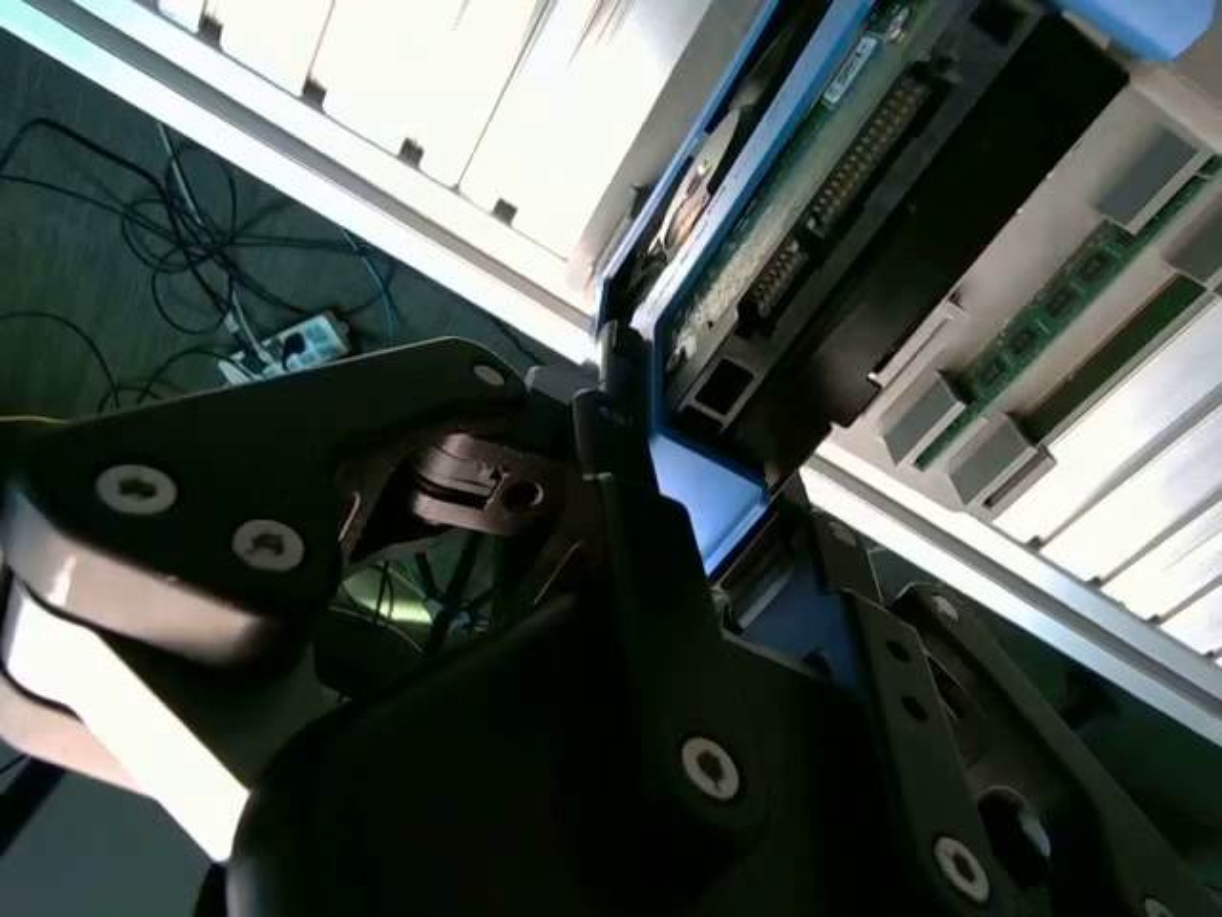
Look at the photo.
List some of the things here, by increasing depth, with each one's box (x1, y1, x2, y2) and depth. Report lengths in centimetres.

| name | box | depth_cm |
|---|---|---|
| green RAM module | [916, 157, 1218, 468] | 25.6 |
| green RAM module | [1022, 275, 1205, 441] | 26.9 |
| white power strip | [218, 311, 351, 386] | 123.6 |

